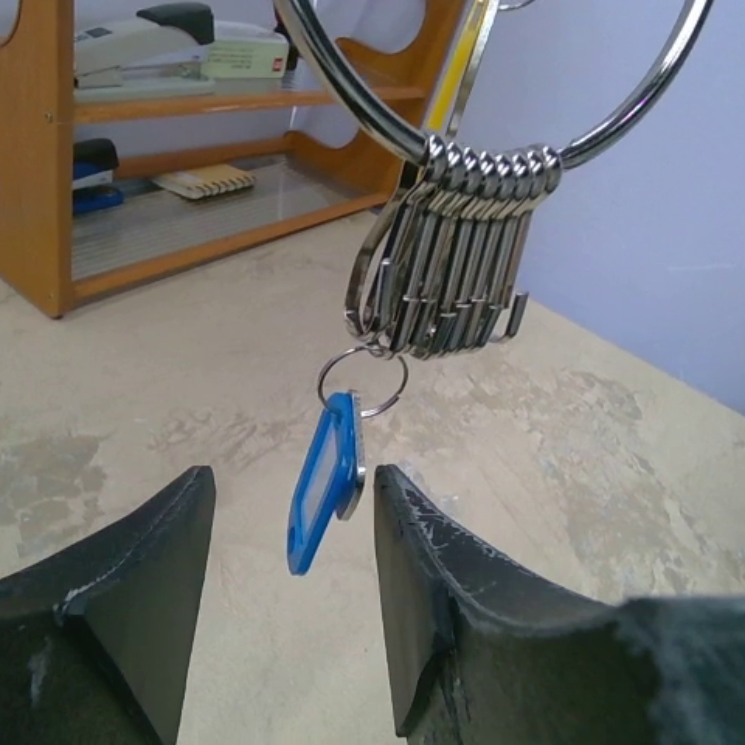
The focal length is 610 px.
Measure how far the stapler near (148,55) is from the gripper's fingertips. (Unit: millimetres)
406
